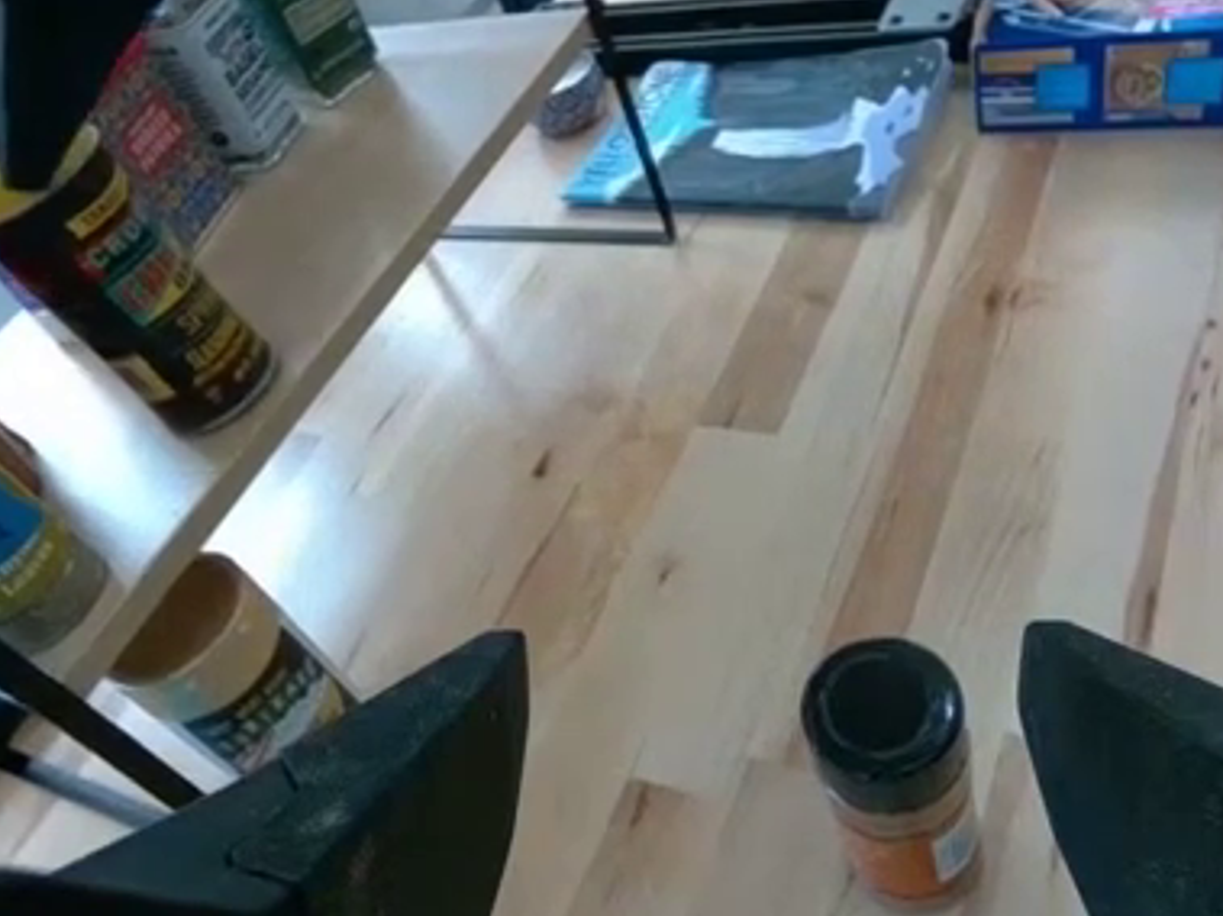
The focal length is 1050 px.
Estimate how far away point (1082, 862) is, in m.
0.092
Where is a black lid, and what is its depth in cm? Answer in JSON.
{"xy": [885, 707], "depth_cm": 28.8}
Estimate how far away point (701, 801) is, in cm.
39.5
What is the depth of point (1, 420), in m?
0.421
